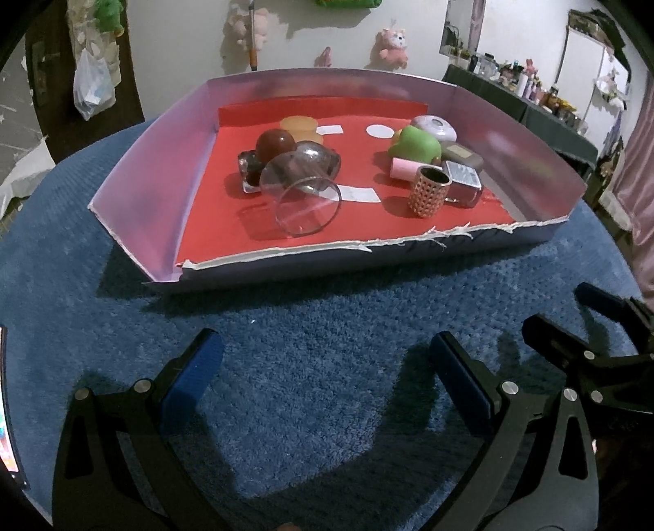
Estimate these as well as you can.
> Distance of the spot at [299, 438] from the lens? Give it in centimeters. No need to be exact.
about 9 centimeters
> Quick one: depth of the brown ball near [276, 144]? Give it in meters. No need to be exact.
about 0.15 meters
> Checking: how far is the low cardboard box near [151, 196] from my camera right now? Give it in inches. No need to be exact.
about 5 inches
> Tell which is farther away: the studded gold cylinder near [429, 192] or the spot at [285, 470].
the studded gold cylinder near [429, 192]
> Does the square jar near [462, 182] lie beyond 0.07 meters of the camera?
yes
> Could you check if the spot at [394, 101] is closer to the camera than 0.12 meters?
no
